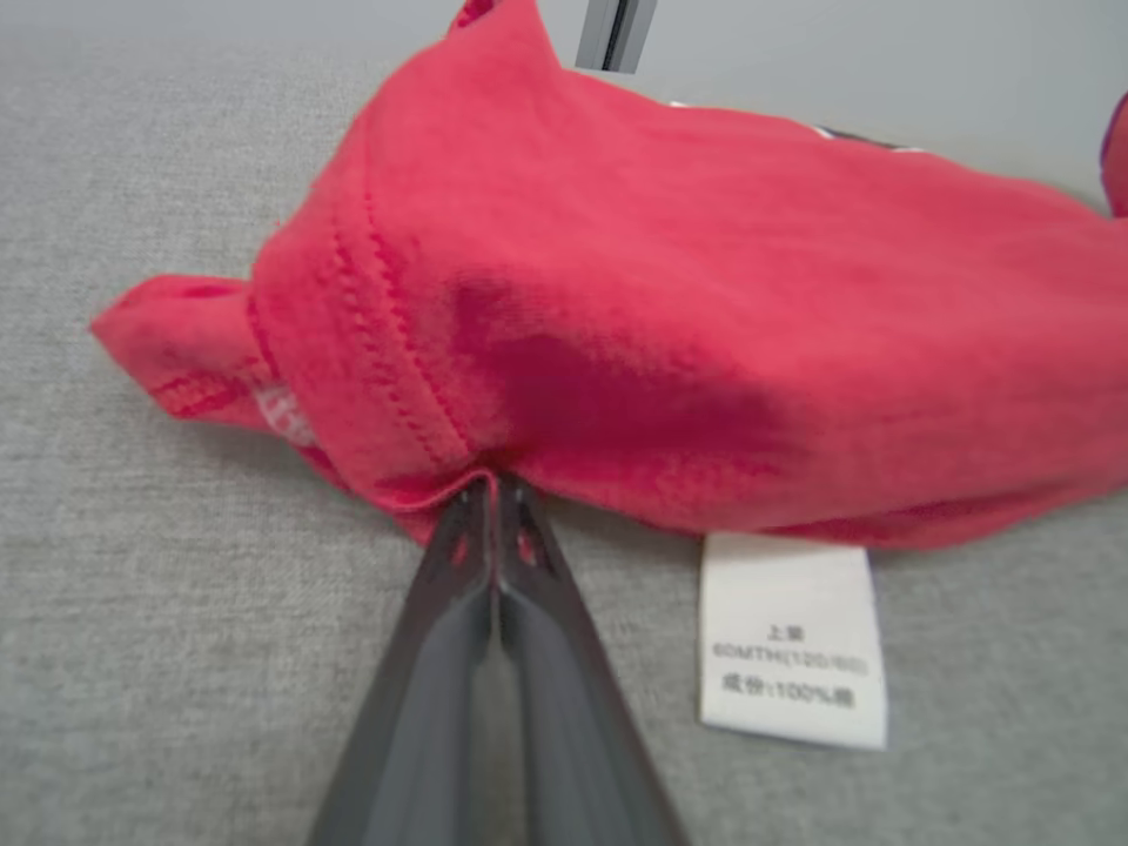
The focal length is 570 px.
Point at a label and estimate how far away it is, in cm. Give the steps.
Position in the image: (793, 642)
Endpoints: (791, 741), (798, 540)
Apparent span = √((798 - 791)² + (741 - 540)²) = 201 px
Real span ≈ 3.4 cm
Depth = focal length · real span / apparent span = 570 · 3.4 / 201 = 9.6 cm
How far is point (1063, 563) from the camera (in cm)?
11.6
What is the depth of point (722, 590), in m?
0.10
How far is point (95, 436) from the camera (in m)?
0.10
